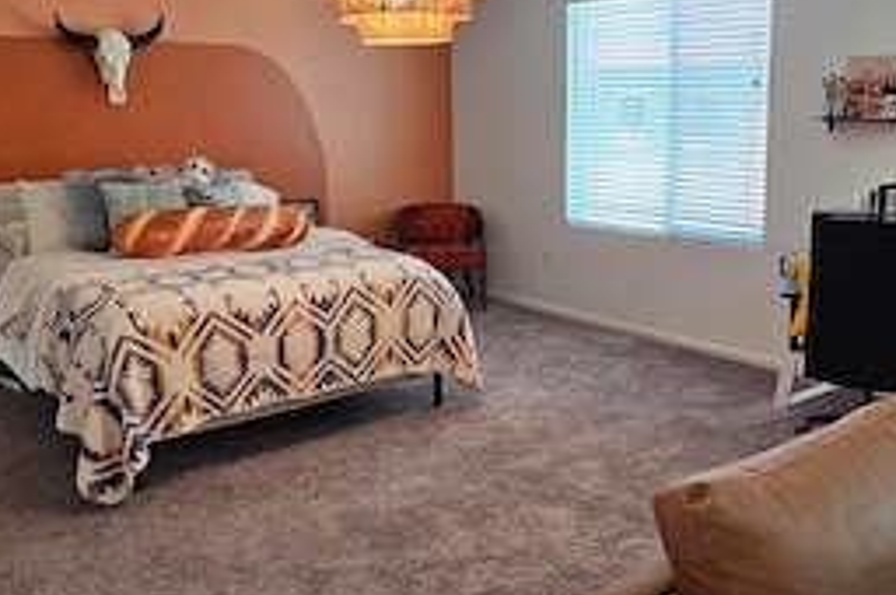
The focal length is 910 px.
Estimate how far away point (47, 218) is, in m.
4.762
